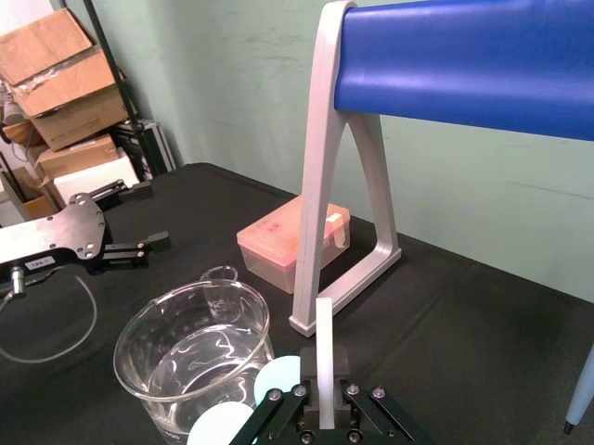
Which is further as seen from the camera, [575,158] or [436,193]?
[436,193]

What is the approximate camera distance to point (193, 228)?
55.9cm

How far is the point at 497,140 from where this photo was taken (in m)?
0.596

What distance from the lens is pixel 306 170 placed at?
0.304 m

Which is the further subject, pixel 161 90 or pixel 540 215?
pixel 161 90

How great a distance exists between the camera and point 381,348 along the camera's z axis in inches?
13.19

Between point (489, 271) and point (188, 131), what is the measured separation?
1.318m

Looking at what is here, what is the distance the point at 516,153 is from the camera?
0.585 m

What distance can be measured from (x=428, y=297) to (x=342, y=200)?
0.600 meters

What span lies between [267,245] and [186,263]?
0.471ft

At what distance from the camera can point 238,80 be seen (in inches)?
41.23

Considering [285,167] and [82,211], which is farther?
[285,167]

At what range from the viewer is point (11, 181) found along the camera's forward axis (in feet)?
6.513

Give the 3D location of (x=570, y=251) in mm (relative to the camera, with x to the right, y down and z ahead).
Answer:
(436, 38, 586)

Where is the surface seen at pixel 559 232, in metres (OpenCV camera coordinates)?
(0.417, 0.006, 0.585)

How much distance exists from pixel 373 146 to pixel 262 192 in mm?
330

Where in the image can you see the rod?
(324,337)

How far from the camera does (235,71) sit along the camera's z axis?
1039mm
